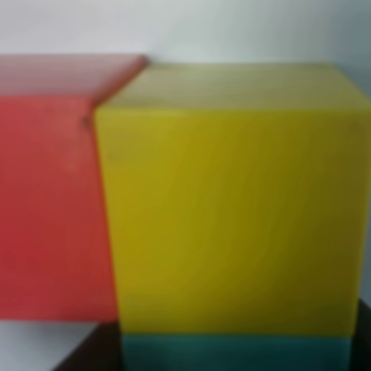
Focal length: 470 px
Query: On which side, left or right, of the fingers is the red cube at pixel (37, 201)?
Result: left
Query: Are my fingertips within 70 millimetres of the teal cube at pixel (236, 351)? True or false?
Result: true
